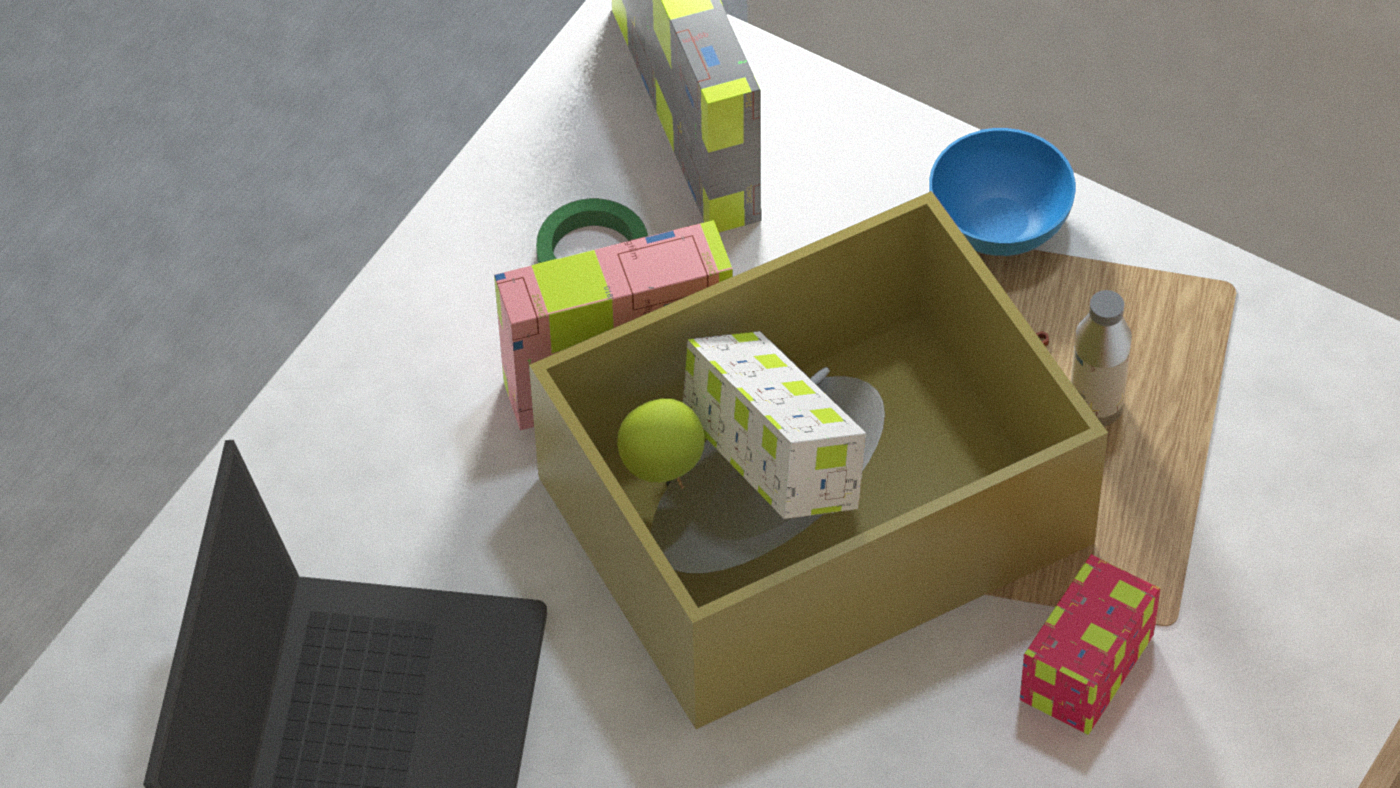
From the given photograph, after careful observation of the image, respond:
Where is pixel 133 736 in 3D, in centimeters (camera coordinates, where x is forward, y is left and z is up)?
(346.6, 48.7, -29.4)

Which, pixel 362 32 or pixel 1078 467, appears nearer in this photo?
pixel 1078 467

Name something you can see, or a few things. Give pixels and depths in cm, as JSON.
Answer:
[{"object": "bottle", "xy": [1102, 356], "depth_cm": 355.2}]

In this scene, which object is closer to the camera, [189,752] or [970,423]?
[189,752]

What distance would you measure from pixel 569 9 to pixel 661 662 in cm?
186.2

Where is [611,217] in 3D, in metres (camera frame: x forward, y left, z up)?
(3.768, 0.083, 0.165)

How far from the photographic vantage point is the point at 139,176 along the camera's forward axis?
5033 mm

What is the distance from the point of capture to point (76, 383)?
15.902 ft

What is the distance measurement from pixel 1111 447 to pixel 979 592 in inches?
7.99

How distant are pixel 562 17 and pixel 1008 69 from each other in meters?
1.104

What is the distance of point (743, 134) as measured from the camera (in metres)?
3.672

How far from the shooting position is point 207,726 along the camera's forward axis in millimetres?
3314

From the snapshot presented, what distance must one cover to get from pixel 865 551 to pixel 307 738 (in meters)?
0.506

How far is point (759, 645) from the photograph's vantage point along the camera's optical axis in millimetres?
3405

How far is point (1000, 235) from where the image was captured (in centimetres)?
376.4

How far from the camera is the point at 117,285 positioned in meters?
4.933

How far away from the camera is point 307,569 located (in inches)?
140.31
